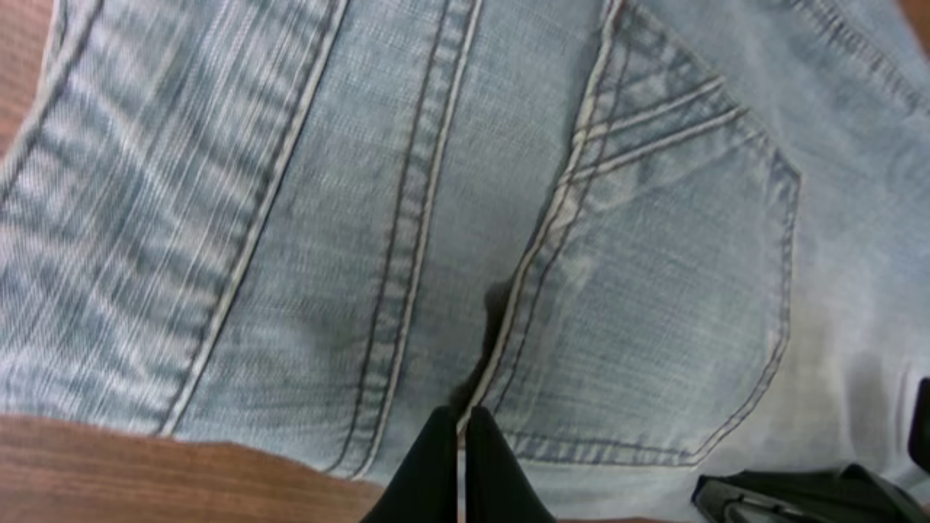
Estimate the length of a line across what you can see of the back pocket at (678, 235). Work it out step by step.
Real span ≈ 13.0 cm
Opposite edges: (593, 462), (730, 100)
Span in pixels = √((730 − 593)² + (462 − 100)²) = 387 px
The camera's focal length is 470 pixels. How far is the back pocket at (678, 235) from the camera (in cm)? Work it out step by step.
Distance from the camera = focal length × real span / span in pixels = 470 × 13.0 / 387 = 15.8 cm
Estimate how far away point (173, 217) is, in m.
0.088
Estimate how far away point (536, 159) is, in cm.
12.4
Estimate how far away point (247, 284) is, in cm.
9.7
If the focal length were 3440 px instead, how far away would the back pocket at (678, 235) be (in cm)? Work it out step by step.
Distance from the camera = focal length × real span / span in pixels = 3440 × 13.0 / 387 = 115.6 cm
